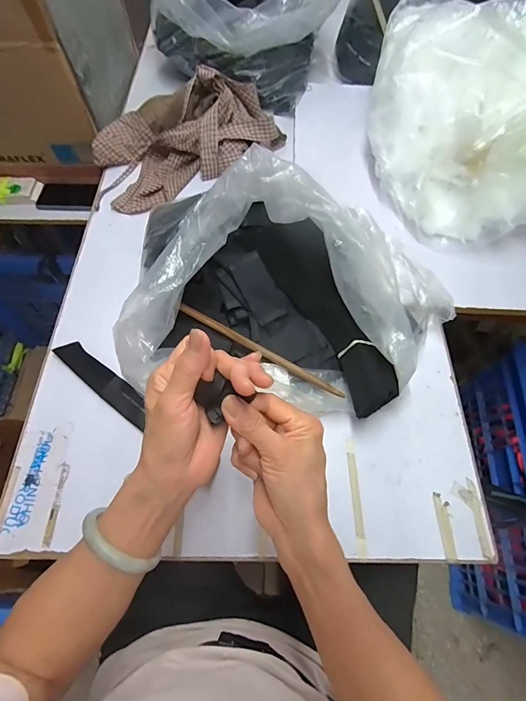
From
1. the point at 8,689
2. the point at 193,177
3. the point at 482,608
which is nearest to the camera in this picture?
the point at 8,689

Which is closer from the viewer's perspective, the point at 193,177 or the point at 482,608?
the point at 193,177

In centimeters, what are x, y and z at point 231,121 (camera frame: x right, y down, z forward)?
(-6.2, -45.2, 70.6)

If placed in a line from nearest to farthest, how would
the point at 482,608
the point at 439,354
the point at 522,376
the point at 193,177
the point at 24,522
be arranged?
the point at 24,522, the point at 439,354, the point at 193,177, the point at 522,376, the point at 482,608

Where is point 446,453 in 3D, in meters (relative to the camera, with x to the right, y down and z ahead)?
(0.244, 0.136, 0.477)

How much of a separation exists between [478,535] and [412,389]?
19.5cm

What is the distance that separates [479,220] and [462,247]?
4.7 centimetres

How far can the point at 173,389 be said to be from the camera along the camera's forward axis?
25.1 cm

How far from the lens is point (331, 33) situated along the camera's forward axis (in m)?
0.857

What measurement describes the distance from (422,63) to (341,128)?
8.96 inches

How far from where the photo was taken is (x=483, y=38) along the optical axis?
1.753 feet

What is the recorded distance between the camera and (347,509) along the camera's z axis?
0.459 metres

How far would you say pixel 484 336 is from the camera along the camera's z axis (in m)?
1.023

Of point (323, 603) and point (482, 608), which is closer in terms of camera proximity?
point (323, 603)

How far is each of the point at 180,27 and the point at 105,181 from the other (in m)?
0.355

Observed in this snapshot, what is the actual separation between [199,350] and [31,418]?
387mm

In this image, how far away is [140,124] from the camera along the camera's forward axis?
72.3 centimetres

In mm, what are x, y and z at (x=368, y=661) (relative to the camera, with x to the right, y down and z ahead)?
(75, 221, 254)

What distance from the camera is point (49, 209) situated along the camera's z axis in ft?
2.666

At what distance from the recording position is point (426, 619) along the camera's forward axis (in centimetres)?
104.3

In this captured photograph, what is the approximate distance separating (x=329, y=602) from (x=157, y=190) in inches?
27.72

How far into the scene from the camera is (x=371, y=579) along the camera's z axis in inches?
18.82

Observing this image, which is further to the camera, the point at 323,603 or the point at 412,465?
the point at 412,465
